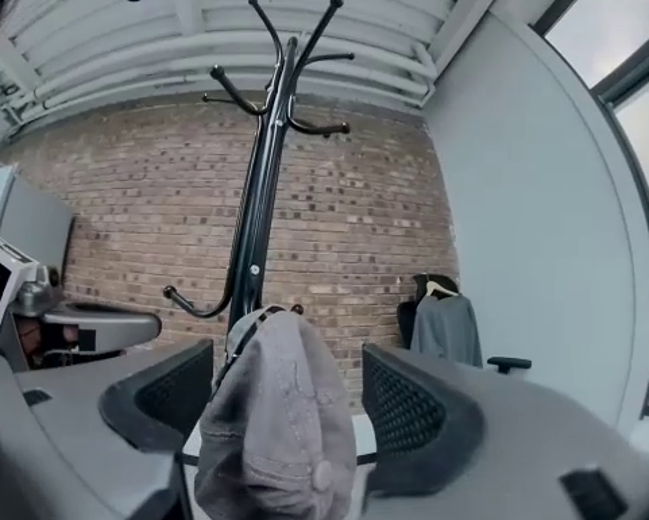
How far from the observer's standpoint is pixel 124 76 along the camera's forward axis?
67.2 cm

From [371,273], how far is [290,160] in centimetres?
84.0

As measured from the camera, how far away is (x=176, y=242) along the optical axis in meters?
0.93

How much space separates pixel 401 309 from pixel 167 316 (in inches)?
47.53

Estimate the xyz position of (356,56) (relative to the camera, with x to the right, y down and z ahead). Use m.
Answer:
(0.297, -1.385, 1.041)

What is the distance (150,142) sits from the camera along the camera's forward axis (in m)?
0.93

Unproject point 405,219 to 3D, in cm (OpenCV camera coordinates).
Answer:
(53.2, -25.4, 130.6)

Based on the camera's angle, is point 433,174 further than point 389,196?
Yes

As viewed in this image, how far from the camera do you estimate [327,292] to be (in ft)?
3.65

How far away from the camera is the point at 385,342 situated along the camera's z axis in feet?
3.82

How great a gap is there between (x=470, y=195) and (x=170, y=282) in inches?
76.30

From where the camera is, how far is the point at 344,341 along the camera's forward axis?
1104mm

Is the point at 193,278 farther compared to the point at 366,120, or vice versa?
the point at 366,120

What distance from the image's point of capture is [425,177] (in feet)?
4.65

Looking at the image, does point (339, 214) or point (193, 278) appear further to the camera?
point (339, 214)

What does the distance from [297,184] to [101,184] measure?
135.6 cm

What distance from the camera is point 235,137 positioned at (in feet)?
3.57
